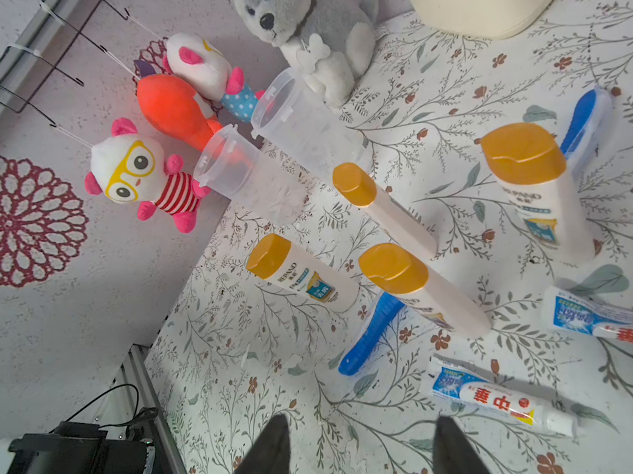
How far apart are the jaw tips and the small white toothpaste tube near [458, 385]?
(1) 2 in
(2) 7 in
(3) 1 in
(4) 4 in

2

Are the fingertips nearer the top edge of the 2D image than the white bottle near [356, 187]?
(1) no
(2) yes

1

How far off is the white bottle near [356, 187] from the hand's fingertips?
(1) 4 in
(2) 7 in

2

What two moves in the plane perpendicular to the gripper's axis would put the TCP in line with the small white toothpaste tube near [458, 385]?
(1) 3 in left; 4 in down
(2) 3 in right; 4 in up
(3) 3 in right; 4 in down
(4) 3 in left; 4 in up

3

